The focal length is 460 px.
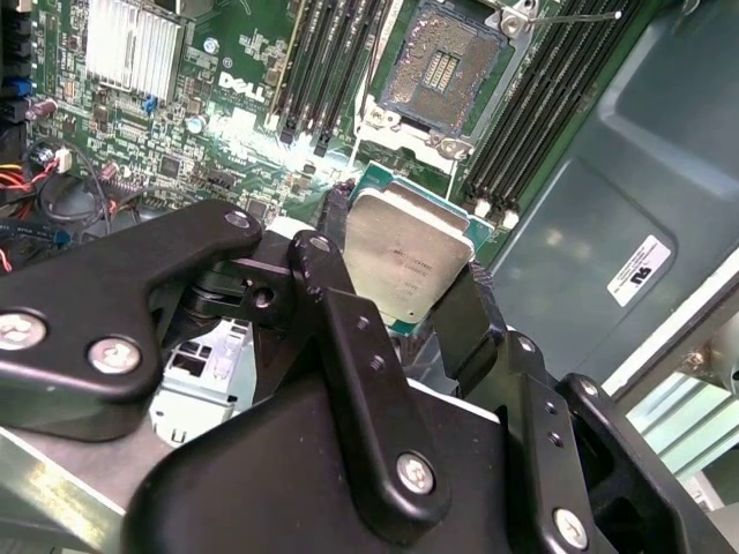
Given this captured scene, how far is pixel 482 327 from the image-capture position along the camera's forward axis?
13.2cm

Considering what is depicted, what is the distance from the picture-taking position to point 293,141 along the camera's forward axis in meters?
0.264

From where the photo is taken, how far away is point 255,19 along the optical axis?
23.9 centimetres

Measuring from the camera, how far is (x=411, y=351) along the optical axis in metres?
0.373

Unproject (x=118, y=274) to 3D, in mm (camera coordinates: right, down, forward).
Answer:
(-41, 0, 75)

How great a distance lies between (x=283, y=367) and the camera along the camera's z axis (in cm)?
10.2

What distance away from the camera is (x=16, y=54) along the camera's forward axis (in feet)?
0.798

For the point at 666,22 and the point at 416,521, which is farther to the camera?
the point at 666,22

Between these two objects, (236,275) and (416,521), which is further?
(236,275)

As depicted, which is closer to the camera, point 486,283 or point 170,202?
point 486,283

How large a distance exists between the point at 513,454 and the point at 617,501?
32mm

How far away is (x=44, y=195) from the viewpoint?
28.4 centimetres

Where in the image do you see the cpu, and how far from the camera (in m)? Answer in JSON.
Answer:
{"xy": [407, 260], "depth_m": 0.154}

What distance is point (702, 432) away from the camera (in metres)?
0.450

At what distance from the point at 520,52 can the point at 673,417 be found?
38.8 centimetres

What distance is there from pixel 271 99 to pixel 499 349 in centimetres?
20.2

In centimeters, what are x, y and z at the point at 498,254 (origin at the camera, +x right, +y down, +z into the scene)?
(9.0, -1.3, 31.6)

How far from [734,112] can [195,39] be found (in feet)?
0.834
